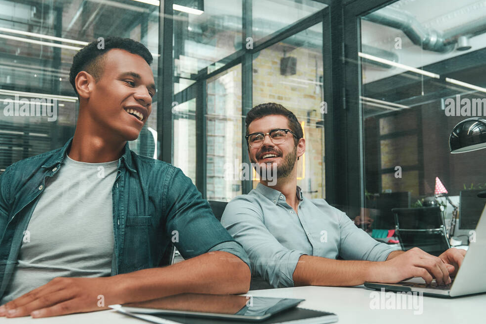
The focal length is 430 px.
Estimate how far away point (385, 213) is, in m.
2.615
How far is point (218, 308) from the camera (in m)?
0.832
